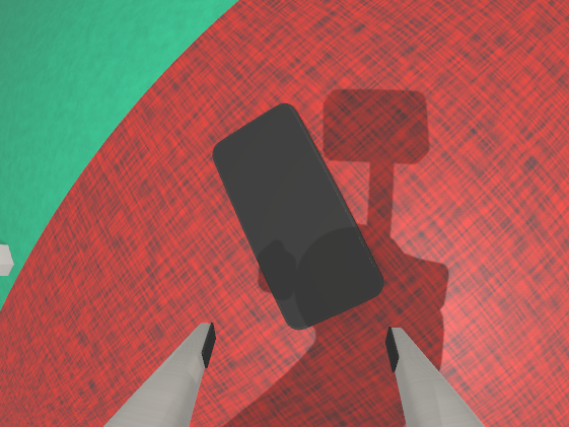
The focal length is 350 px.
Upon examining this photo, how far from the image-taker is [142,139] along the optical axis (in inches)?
11.48

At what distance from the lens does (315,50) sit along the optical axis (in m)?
0.24

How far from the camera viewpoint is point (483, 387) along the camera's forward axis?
0.19 metres

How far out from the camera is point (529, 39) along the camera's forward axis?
18.9 centimetres

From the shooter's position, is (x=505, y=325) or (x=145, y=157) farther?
(x=145, y=157)

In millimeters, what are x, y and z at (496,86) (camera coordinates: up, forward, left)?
(89, 198, -147)

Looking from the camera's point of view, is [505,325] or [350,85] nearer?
[505,325]

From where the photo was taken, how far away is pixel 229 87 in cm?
26.5

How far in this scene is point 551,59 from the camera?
0.601ft

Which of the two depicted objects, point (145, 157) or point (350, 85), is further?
point (145, 157)

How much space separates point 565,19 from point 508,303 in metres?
0.23

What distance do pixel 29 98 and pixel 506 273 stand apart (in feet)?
7.76

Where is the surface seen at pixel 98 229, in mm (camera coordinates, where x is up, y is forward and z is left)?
(-16, 303, 180)

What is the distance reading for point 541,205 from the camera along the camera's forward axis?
0.604 feet

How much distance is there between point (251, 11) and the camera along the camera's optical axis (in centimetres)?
26.6

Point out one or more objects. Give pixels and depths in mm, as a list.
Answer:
- phone (296, 219): 230 mm

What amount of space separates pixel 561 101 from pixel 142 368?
0.41m

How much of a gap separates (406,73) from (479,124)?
6.3 centimetres
